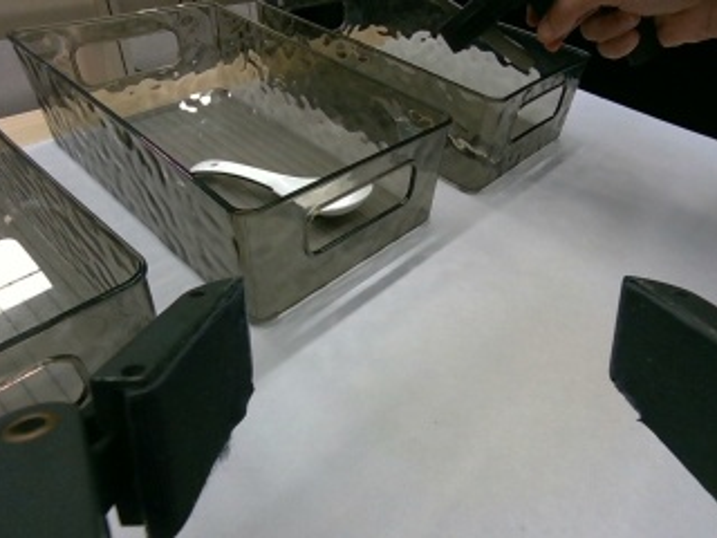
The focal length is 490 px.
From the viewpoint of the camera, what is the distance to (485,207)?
353 mm

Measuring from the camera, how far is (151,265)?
11.38 inches

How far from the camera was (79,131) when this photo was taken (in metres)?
0.321

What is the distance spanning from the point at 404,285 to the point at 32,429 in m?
0.235

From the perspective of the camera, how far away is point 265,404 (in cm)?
22.8

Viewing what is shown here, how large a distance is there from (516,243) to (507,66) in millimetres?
212

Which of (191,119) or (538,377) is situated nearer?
(538,377)

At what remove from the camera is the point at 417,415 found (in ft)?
0.742

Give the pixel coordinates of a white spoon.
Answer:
(278, 187)

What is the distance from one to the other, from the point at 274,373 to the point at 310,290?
0.053 metres

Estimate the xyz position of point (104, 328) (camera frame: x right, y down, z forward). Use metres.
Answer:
(-0.090, 0.021, 0.179)

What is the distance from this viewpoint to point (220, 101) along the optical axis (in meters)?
0.441

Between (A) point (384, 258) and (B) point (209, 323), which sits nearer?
(B) point (209, 323)

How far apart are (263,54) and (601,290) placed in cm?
31.1

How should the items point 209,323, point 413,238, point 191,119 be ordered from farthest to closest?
1. point 191,119
2. point 413,238
3. point 209,323

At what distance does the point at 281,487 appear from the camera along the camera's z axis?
0.657 ft

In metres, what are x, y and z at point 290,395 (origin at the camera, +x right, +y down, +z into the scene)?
(-0.032, 0.060, 0.231)

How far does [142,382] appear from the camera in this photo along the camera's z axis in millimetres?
64
